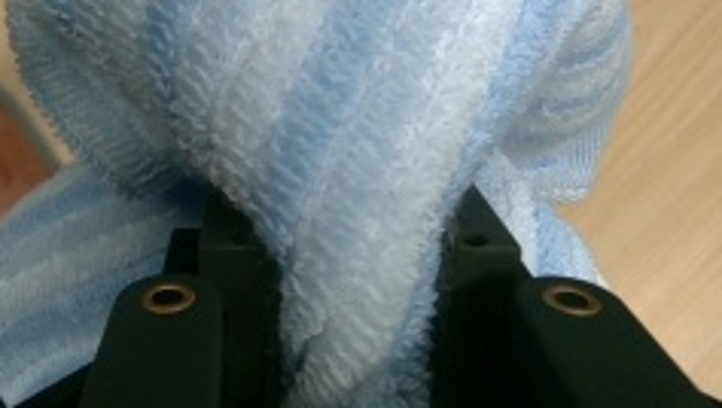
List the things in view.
A striped fluffy cloth, two black gripper fingers and a light wood-look surface.
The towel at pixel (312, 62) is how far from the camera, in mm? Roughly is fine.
79 mm
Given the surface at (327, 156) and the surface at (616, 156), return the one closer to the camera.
The surface at (327, 156)
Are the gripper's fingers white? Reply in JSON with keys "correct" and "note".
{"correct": false, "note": "The gripper's fingers are black, not white."}
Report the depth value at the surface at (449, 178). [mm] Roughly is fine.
82 mm
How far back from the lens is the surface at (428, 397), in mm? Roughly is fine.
84 mm
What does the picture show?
A close-up of a black gripper with a soft blue and white striped cloth bunched between its fingers.
